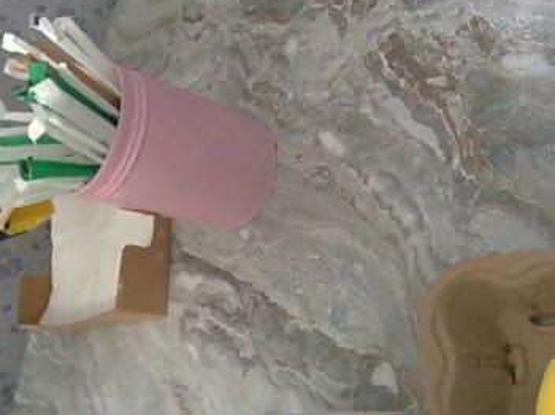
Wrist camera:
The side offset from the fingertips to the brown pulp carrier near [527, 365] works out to 16 cm right.
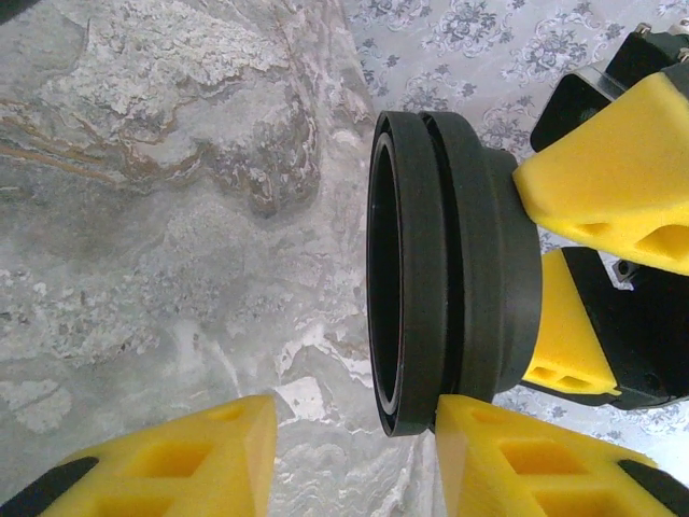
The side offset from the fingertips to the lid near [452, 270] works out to 2 cm right.
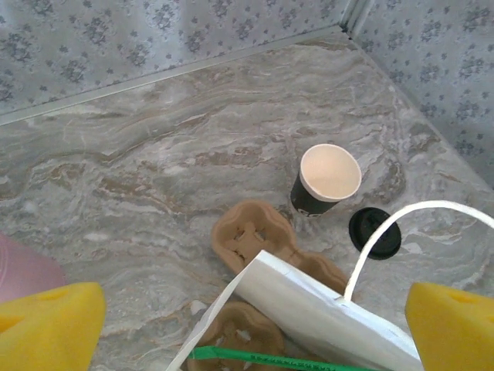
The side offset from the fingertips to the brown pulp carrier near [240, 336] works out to 2 cm left.
